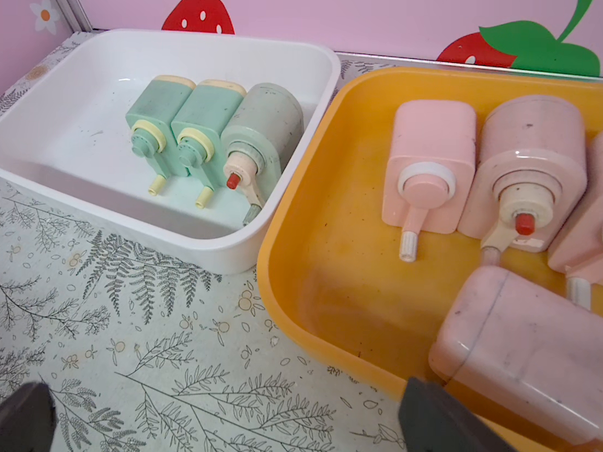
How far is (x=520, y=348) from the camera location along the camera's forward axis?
199mm

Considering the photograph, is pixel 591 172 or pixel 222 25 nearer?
pixel 591 172

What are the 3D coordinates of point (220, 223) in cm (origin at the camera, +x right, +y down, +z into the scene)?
(-8.0, -0.3, 34.7)

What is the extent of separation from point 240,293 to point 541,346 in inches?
7.61

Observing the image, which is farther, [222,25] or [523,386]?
[222,25]

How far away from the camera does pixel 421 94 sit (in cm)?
34.6

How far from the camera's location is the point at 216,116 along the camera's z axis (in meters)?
0.313

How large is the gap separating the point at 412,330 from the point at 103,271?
0.267 m

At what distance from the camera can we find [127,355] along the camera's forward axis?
28.3 cm

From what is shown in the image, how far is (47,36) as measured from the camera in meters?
0.598

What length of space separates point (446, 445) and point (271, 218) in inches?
7.32

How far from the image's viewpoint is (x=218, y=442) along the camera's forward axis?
25.1cm

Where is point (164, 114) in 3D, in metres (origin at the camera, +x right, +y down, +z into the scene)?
(-0.130, -0.098, 0.322)

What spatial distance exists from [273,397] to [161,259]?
152 millimetres

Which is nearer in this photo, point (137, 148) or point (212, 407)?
point (212, 407)

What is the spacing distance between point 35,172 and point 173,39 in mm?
233

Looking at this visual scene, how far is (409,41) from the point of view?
48.1cm

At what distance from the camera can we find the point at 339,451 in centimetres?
25.0

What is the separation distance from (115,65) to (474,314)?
1.646 feet

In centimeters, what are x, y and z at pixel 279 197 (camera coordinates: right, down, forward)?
(-1.9, -2.0, 26.9)

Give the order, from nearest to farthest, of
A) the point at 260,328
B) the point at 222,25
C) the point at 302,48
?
the point at 260,328 → the point at 302,48 → the point at 222,25

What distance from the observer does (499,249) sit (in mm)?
288

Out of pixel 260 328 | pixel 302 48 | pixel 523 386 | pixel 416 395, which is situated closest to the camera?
pixel 416 395
